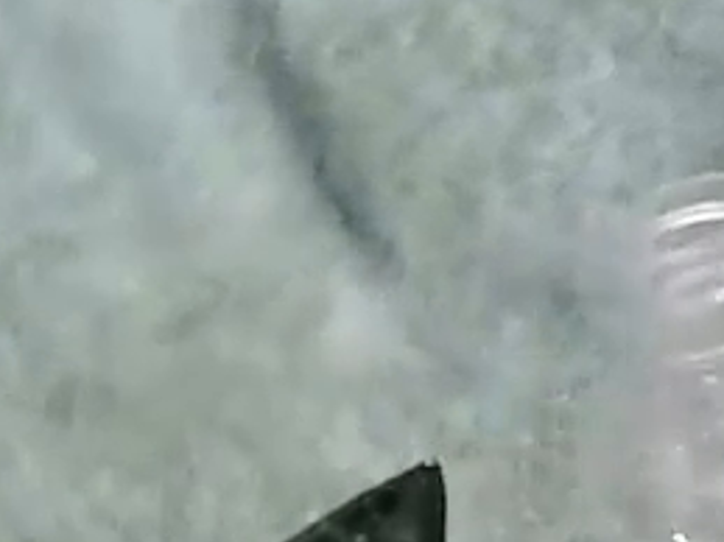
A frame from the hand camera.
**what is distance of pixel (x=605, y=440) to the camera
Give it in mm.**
About 161 millimeters.

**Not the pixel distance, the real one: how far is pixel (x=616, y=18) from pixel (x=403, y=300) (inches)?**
About 1.7 inches.

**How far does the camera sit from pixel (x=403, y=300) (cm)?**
About 15.7 centimeters.

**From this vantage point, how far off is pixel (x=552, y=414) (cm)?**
About 16.1 centimeters.

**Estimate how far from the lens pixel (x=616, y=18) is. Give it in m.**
About 0.135 meters.

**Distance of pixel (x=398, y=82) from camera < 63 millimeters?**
No.

